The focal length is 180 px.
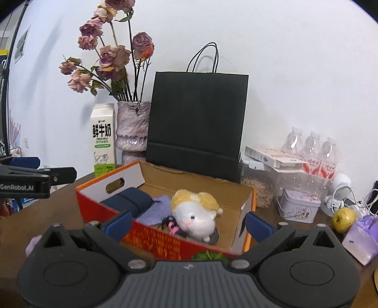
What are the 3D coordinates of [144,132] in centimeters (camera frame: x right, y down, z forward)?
(-13.1, -11.2, 48.5)

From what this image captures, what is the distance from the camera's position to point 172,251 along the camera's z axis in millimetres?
237

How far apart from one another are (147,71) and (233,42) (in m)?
0.303

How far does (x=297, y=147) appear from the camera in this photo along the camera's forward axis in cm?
42.5

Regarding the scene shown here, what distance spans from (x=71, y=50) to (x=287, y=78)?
39.04 inches

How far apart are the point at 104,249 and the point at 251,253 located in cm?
6.1

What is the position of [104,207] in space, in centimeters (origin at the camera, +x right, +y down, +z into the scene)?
(-14.1, 6.1, 26.3)

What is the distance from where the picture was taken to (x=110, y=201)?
12.88 inches

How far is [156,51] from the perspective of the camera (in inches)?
19.51

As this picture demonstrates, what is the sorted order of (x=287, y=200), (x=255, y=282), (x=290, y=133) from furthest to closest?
1. (x=290, y=133)
2. (x=287, y=200)
3. (x=255, y=282)

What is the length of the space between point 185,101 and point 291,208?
37.6 centimetres

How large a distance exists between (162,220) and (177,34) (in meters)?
0.561

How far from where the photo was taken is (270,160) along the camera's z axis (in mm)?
365

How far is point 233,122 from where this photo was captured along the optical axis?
15.13 inches

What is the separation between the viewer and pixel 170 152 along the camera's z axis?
465 millimetres

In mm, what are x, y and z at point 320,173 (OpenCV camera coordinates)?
(373, 7, 403)

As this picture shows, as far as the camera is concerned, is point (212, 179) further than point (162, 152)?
No

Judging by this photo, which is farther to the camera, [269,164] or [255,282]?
[269,164]

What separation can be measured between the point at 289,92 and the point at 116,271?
54.6cm

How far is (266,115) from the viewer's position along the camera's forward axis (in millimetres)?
461

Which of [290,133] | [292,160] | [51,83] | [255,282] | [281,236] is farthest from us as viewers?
[51,83]

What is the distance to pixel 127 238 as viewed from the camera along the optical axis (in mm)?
270

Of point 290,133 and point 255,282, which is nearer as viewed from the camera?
point 255,282
